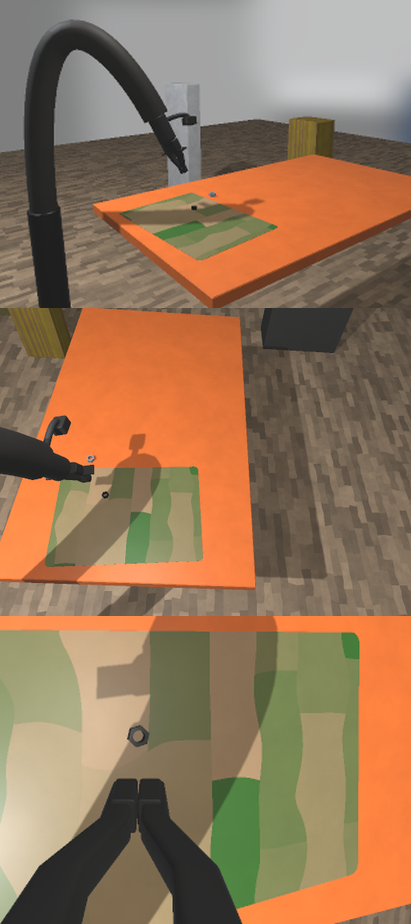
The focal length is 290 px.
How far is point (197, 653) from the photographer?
0.246 metres

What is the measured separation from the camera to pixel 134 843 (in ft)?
0.848

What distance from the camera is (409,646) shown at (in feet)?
1.172

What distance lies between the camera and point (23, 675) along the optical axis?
0.189 m

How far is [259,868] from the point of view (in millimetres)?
325

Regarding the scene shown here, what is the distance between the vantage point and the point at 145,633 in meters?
0.222

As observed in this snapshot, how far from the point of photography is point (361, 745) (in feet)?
1.163

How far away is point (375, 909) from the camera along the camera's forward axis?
417 mm

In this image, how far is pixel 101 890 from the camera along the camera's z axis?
0.254 m
